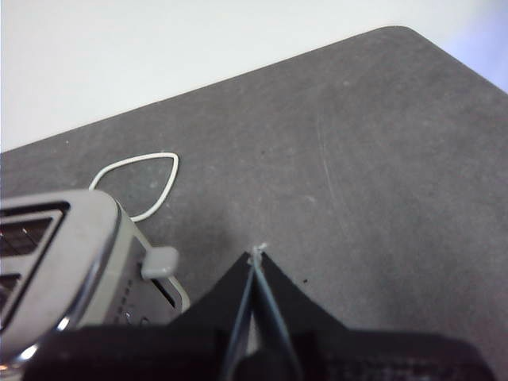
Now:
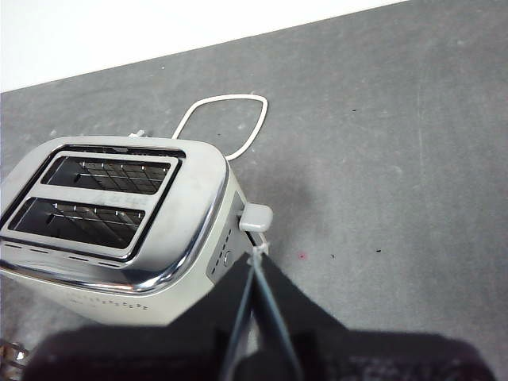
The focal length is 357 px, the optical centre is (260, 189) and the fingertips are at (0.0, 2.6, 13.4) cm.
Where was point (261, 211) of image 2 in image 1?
[166, 254]
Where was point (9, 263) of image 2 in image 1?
out of view
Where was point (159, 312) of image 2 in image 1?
out of view
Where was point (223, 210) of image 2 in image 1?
[117, 257]
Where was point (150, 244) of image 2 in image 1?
[25, 310]
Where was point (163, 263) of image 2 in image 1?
[40, 328]
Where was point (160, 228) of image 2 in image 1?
[38, 290]
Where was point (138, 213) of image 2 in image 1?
[16, 279]
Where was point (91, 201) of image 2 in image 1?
out of view
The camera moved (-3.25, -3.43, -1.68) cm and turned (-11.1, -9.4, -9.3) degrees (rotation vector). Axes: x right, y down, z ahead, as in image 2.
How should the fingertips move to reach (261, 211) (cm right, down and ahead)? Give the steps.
Same point in image 1: (166, 254)
Lens distortion: small
Corrected for the turn = (166, 254) rotated by (11.1, 9.4, 9.3) degrees = (224, 173)
Parallax in y = 173 - 211 = -38 px
Pixels from centre = 173 - 189 = -16 px
Depth = (focal length * move down - pixels from centre * move ahead) / parallax = (357 * (-3.43) - (-16) * (-1.68)) / (-38) = (-1224.51 - 26.88) / (-38) = -1251.39 / (-38) = 32.9 cm
Right of the camera = (x - centre x) * depth / focal length = (261 - 260) * 32.9 / 357 = 0.1 cm
Down from the camera = (y - centre y) * depth / focal length = (211 - 189) * 32.9 / 357 = 2.0 cm
Offset = (right, down, depth) - fingertips = (0.1, 2.0, 32.9) - (0.0, 2.6, 13.4) = (0.1, -0.6, 19.5) cm
Between the fingers? no
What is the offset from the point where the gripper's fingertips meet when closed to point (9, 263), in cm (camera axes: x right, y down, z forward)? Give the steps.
Same point in image 1: out of view, so can't triangulate
Depth: about 29.4 cm
Right of the camera: about -20.5 cm
Down from the camera: about 6.1 cm
Offset = (right, down, depth) - fingertips = (-20.5, 6.1, 29.4) - (0.0, 2.6, 13.4) = (-20.5, 3.5, 16.0) cm
Between the fingers? no
